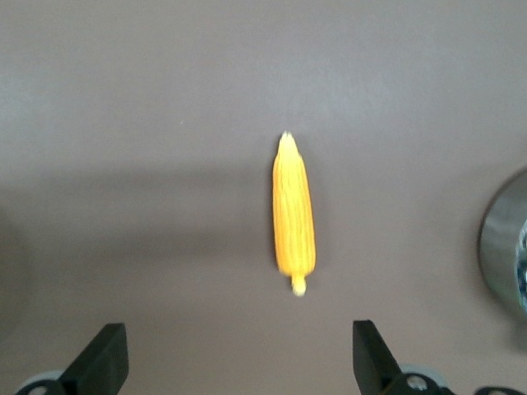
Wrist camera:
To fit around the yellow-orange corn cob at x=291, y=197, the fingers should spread 1.9 inches.
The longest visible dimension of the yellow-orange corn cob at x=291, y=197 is 8.5 inches.
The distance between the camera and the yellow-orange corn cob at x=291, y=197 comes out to 18.7 inches.
